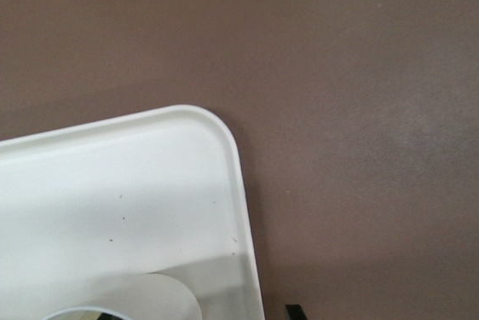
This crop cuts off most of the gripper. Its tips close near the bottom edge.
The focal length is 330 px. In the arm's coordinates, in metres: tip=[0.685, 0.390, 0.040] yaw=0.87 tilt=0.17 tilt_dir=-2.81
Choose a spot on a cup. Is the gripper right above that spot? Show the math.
Cup: at (151, 311)
Going straight down, the gripper lands at: (216, 290)
Offset right in the picture ≈ -0.021 m
Offset up in the picture ≈ 0.008 m (as if seen from straight overhead; perspective puts the point's pixel below the landing spot)
Picture right, in the arm's axes = (cos(yaw), sin(yaw)) = (cos(0.87), sin(0.87)) = (0.645, 0.764)
Picture up, in the arm's axes = (-sin(yaw), cos(yaw)) = (-0.764, 0.645)
Move = offset right × picture right + offset up × picture up = -0.021 × (0.645, 0.764) + 0.008 × (-0.764, 0.645) = (-0.020, -0.011) m
New position = tip + move = (0.685, 0.390) + (-0.020, -0.011) = (0.665, 0.379) m
Length of the move = √((-0.020)² + (-0.011)²) = 0.023 m
Lined up (within 0.02 m)? 0.023 ≥ 0.02, so no
